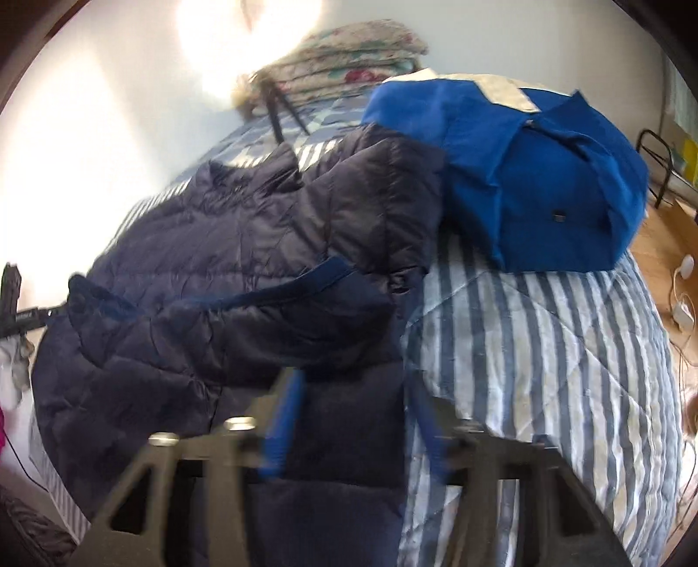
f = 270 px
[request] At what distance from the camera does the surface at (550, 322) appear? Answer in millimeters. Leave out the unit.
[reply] 170
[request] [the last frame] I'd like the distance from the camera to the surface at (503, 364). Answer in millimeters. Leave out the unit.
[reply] 162
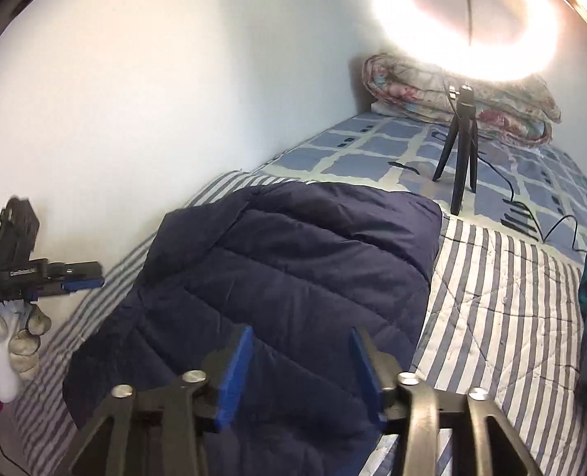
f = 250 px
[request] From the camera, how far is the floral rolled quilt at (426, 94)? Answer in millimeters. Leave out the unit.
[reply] 701
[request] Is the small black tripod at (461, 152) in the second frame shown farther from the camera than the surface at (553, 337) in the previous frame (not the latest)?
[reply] yes
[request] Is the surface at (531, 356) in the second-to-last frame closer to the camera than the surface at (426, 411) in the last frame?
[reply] no
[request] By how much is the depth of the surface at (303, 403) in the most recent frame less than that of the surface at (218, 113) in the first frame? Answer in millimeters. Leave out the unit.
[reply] 589
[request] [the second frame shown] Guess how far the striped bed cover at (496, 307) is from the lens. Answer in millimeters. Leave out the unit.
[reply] 205
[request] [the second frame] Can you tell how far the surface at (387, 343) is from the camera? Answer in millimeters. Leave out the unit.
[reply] 174
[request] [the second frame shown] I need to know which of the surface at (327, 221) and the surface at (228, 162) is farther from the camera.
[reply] surface at (228, 162)
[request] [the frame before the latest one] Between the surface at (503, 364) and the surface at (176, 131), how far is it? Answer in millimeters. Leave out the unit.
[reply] 971
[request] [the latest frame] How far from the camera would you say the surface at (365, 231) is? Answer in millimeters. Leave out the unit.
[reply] 225
